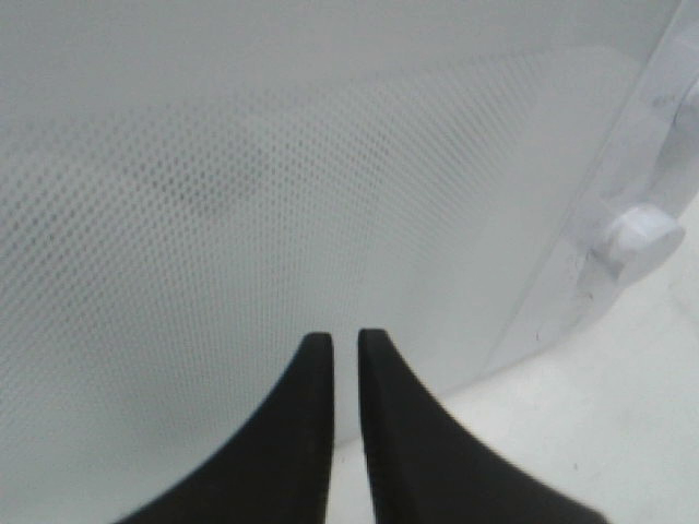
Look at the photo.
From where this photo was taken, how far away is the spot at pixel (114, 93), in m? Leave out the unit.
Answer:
0.103
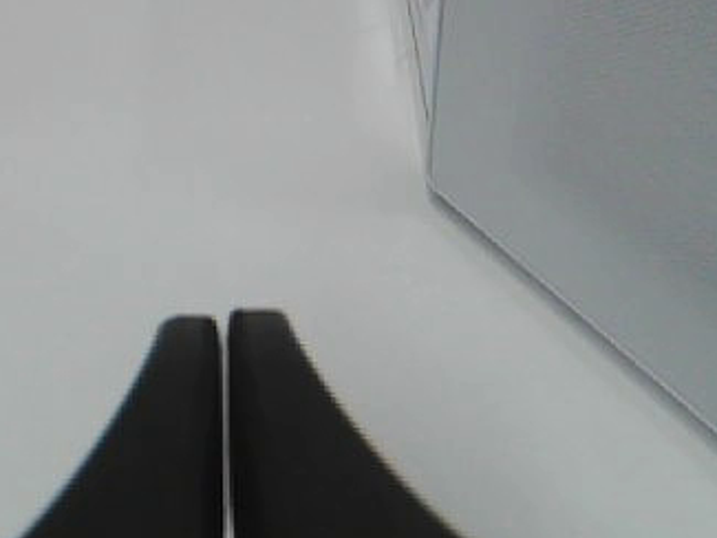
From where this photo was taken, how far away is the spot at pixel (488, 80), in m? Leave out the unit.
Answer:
0.421
